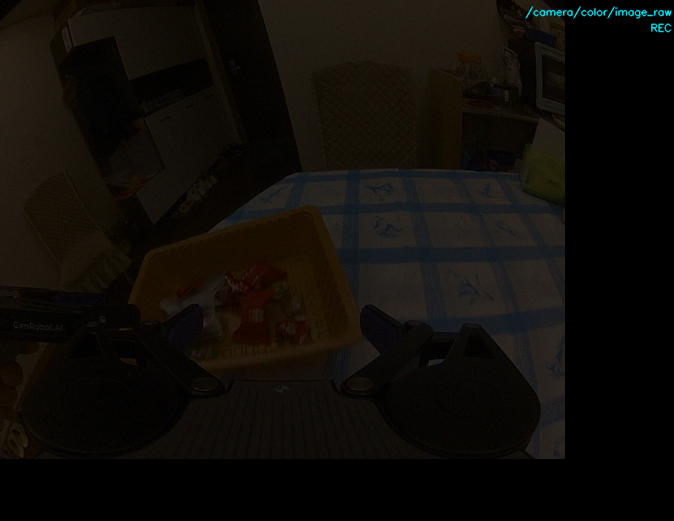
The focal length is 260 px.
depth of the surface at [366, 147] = 1050 millimeters
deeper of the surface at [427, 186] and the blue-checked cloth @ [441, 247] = the surface at [427, 186]
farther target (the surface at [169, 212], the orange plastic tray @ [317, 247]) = the surface at [169, 212]
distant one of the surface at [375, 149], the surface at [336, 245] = the surface at [375, 149]
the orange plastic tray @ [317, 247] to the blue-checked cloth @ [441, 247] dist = 184 millimeters
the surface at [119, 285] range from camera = 1606 millimeters
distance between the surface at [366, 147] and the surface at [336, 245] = 833 millimeters
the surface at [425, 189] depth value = 441 millimeters
